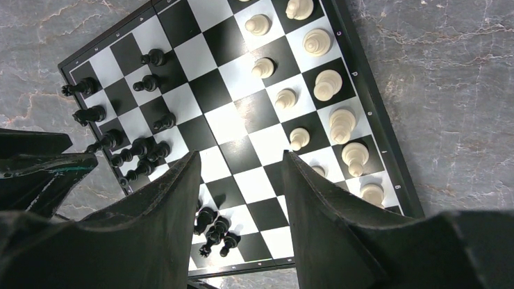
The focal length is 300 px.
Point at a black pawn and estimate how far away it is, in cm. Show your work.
Pixel: (153, 59)
Edges: (141, 57), (164, 57)
Size in pixels = 164 − 141 = 23 px
Physical size ≈ 2.0 cm
Depth = focal length × physical size / size in pixels = 300 × 2.0 / 23 = 26.1 cm
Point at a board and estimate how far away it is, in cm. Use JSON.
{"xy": [232, 127], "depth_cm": 26.6}
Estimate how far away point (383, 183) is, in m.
0.24
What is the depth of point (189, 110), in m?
0.28
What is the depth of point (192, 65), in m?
0.26
